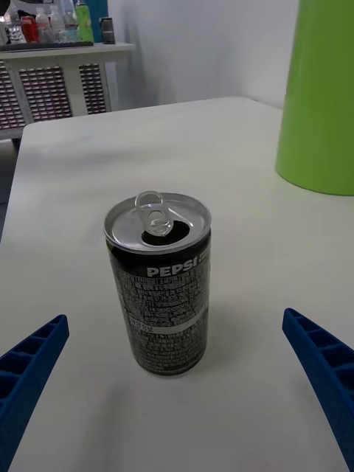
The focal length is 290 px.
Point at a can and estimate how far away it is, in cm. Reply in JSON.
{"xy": [160, 259], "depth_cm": 12.3}
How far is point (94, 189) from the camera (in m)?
0.395
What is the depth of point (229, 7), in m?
0.811
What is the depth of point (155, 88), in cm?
157.9
